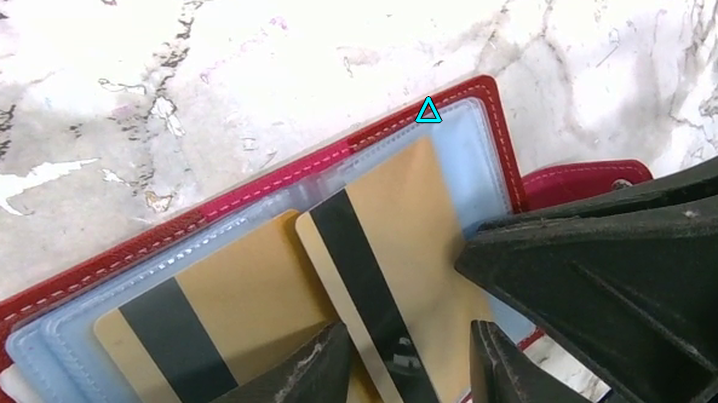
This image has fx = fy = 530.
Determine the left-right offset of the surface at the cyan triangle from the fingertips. right by 0.005m
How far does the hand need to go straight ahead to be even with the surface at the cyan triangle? 0.060m
